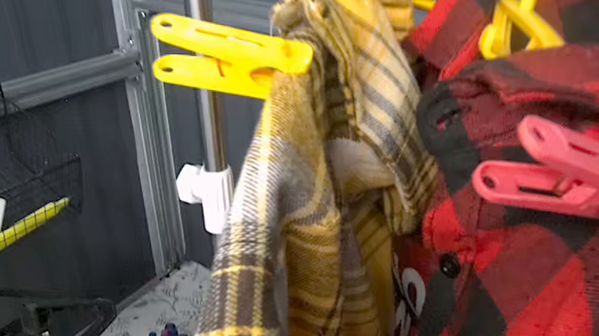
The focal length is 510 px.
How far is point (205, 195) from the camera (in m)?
0.409
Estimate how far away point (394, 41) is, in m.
0.235
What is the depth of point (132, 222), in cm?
91.5
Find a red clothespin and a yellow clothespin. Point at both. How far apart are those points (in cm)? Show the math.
Red clothespin: at (586, 171), depth ≈ 14.0 cm
Yellow clothespin: at (240, 62), depth ≈ 18.3 cm
Gap across the image ≈ 11.0 cm
Depth gap = 18.3 - 14.0 = 4.3 cm
Total distance = sqrt(gap across the image^2 + depth gap^2) = sqrt(11.0^2 + 4.3^2) = 11.8 cm
